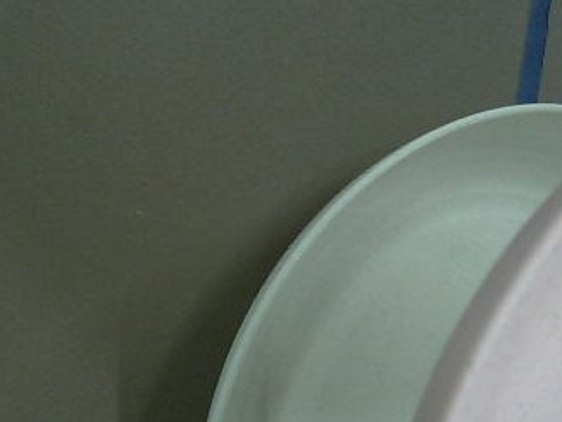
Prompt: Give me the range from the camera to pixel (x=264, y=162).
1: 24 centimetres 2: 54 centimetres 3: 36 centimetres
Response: 1

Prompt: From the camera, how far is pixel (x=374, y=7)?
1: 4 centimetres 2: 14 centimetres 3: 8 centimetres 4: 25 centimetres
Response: 4

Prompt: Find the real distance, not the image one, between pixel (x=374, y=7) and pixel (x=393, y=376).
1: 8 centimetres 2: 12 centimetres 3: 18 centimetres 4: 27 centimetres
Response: 2

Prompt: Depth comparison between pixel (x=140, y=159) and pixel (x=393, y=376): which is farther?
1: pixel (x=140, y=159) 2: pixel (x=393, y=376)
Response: 2

